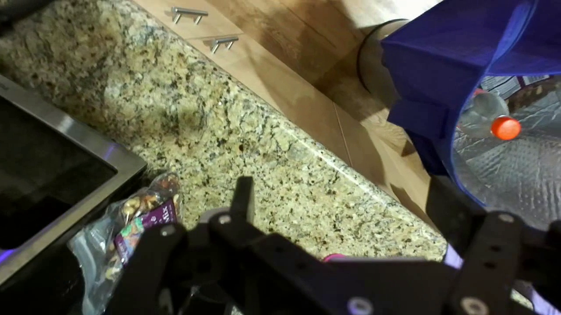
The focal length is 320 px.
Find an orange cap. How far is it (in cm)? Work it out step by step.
Pixel: (506, 127)
Opposite edges: (500, 139), (511, 117)
Size in pixels = √((511 − 500)² + (139 − 117)²) = 25 px
Real size ≈ 3.2 cm
Distance = focal length × real size / size in pixels = 320 × 3.2 / 25 = 41.0 cm
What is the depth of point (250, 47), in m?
1.004
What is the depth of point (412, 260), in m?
0.099
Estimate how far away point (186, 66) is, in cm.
46.6
